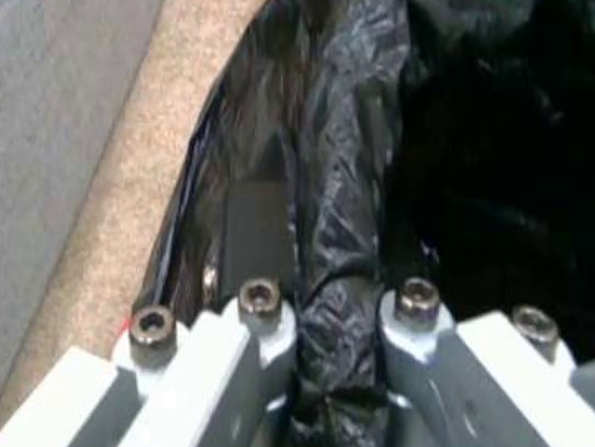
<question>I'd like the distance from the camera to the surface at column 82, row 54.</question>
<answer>roughly 19.0 in</answer>
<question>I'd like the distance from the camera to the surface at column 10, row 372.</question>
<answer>roughly 16.8 in</answer>
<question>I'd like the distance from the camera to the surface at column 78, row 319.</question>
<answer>roughly 17.7 in</answer>
